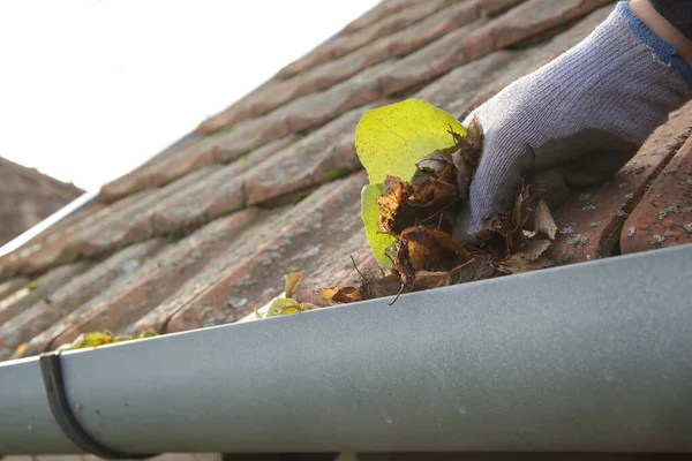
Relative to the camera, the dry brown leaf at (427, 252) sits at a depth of 72 cm.
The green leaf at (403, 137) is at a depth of 79 cm.
